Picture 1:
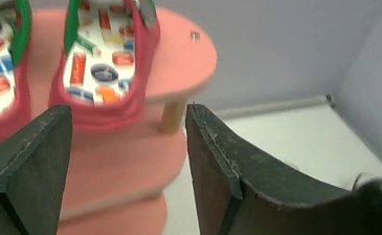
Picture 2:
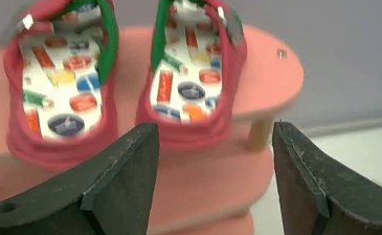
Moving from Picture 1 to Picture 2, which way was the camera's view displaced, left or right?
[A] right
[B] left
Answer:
[B] left
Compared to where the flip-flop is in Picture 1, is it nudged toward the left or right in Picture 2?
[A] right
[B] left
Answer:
[A] right
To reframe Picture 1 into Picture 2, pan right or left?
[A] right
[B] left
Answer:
[B] left
